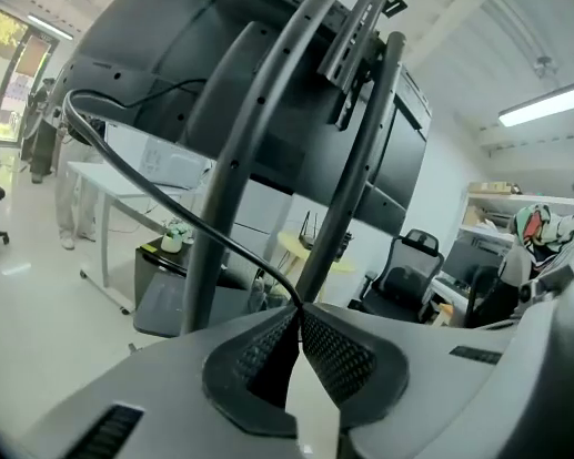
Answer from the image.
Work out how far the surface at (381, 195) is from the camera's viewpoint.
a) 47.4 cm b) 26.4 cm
a)

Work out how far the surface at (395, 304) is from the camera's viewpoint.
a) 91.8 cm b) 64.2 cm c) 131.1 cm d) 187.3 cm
c)

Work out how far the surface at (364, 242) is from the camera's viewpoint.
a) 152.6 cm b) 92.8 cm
a)

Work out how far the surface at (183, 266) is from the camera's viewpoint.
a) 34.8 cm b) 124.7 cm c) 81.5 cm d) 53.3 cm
c)

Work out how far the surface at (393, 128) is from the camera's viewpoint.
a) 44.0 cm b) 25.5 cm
a)

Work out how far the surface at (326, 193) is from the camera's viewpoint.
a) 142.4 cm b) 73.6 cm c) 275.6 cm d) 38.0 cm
d)

